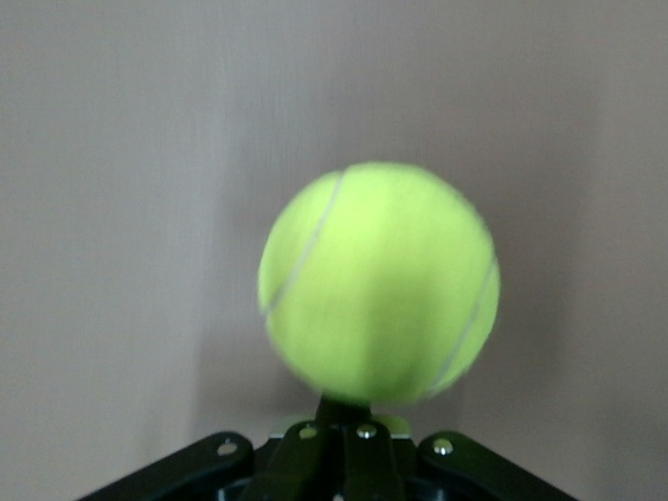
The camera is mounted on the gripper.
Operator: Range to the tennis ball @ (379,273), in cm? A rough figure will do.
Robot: 11 centimetres
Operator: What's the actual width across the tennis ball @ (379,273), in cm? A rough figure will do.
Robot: 6 centimetres
